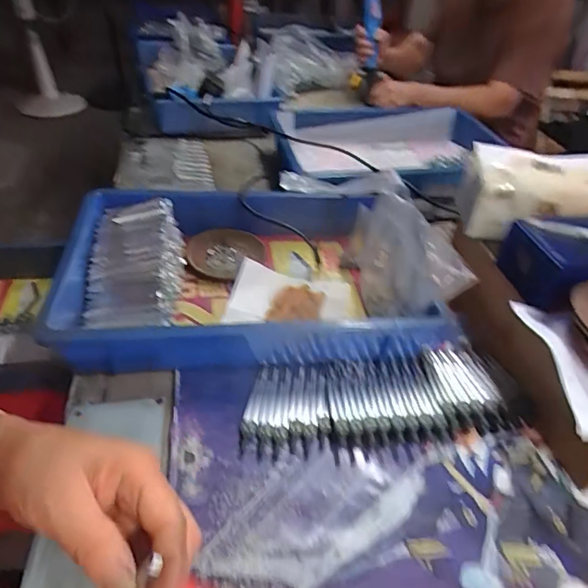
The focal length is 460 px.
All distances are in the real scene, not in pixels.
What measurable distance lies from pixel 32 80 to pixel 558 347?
248.2 cm

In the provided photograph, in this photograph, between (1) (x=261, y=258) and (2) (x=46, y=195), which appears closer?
(1) (x=261, y=258)

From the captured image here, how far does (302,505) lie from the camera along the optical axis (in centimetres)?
41.0

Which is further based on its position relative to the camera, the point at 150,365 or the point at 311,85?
the point at 311,85

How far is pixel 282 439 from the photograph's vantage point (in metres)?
0.452

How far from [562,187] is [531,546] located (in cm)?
37.7

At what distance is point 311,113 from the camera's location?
3.139 feet

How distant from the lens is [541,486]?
1.450 ft

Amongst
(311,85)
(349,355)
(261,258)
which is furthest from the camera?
(311,85)

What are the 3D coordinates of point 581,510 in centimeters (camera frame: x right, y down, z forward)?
(26.9, 20.3, 42.6)

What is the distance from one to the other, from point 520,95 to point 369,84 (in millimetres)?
390

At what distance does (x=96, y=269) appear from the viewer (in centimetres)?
55.0

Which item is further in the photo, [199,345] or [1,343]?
[1,343]

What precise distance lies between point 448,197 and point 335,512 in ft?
1.583

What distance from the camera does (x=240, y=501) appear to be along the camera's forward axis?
1.337 feet

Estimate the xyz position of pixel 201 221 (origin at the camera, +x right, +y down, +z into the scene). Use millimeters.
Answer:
(-134, -106, 662)

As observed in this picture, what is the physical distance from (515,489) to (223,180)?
2.258 feet

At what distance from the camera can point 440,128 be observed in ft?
3.013

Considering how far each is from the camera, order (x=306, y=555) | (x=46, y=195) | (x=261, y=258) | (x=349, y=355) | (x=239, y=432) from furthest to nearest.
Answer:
1. (x=46, y=195)
2. (x=261, y=258)
3. (x=349, y=355)
4. (x=239, y=432)
5. (x=306, y=555)

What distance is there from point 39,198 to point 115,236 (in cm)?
153.5

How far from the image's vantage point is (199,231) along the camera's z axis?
677 millimetres

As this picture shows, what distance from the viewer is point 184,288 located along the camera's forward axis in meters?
0.596

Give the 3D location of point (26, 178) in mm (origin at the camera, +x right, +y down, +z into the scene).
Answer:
(-1095, -475, 1862)
